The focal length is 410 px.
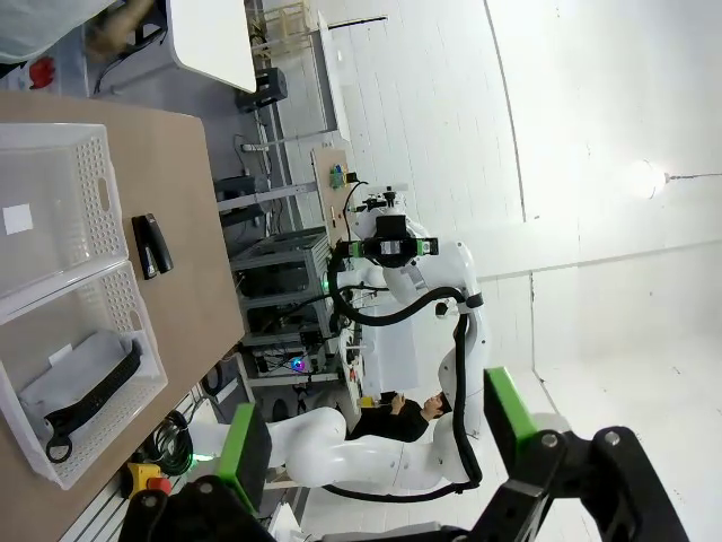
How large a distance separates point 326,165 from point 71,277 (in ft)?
7.15

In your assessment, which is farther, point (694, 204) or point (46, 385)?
point (694, 204)

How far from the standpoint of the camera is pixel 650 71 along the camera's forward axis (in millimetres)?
3362

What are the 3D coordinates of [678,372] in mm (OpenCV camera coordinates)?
(3546, 1058, 3518)

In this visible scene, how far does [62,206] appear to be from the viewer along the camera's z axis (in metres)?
0.49

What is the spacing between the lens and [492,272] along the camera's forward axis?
4.28 m

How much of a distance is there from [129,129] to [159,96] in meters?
1.83

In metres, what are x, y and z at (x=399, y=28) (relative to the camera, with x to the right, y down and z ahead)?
(0.402, -2.615, 3.758)

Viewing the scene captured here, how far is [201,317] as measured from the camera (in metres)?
0.88

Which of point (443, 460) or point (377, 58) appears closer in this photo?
point (443, 460)

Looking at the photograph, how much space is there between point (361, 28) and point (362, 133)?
1182mm

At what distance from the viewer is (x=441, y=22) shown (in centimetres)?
367.3

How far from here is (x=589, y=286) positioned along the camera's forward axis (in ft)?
13.56

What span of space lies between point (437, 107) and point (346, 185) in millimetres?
1716

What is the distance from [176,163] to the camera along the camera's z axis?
83.4 cm

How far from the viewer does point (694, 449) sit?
247.7 cm

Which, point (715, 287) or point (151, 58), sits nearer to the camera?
point (151, 58)
